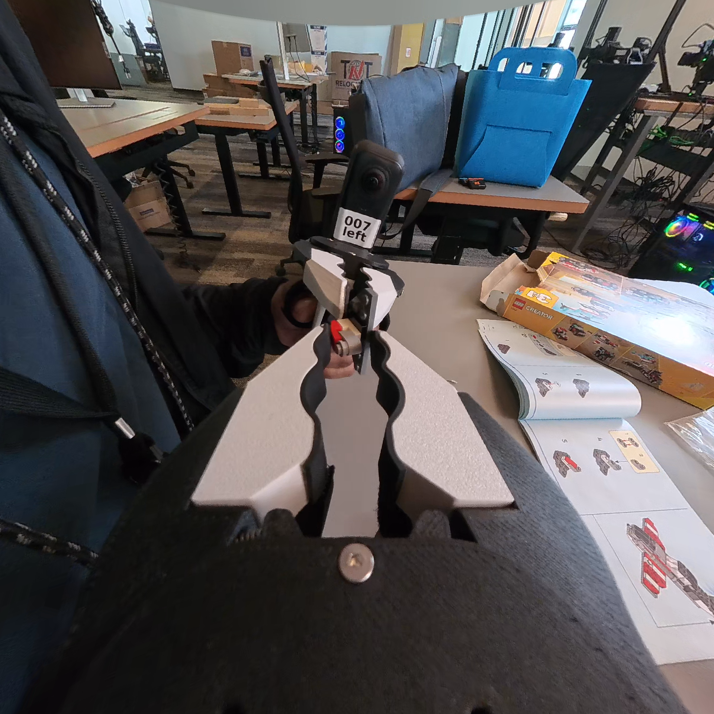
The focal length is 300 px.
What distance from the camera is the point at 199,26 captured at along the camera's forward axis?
15.019 feet

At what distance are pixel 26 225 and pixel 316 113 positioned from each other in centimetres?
585.9

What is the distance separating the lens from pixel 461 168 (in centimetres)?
100.8

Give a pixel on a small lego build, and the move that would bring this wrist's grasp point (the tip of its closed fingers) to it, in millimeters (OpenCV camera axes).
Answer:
(353, 336), offset (0, 4, -1)

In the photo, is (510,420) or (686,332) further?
(686,332)

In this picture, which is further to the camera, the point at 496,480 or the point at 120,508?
the point at 120,508

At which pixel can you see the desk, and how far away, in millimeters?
(433, 309), 484 millimeters

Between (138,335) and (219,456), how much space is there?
7.92 inches

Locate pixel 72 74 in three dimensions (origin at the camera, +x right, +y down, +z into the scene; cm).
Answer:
(-137.6, -136.5, 145.0)

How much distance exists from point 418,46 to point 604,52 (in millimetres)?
4084

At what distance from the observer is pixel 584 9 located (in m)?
3.889

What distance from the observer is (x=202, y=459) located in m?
0.071

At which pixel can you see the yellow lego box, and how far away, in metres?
[618, 328], 0.400 metres

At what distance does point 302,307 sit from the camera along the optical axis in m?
0.272

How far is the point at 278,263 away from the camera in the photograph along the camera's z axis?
208.7cm

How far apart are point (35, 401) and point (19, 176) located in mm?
109

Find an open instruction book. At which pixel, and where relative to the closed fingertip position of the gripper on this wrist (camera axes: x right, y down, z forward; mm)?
(579, 444), offset (241, 109, 170)

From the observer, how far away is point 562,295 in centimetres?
44.8

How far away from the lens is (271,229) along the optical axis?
2451 mm

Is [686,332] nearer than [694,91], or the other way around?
[686,332]

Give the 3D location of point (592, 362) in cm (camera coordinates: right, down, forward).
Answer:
(31.0, 0.8, 39.4)
